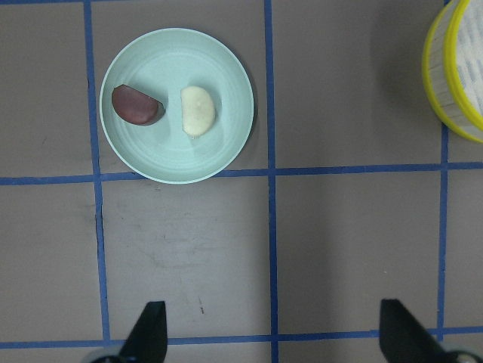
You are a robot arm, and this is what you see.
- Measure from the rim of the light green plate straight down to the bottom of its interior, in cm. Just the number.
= 2.2
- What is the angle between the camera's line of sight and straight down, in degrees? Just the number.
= 4
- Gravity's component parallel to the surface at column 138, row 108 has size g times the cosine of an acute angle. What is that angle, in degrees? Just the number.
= 88
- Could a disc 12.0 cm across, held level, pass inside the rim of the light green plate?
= yes
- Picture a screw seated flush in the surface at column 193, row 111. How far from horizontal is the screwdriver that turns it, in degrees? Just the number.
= 86
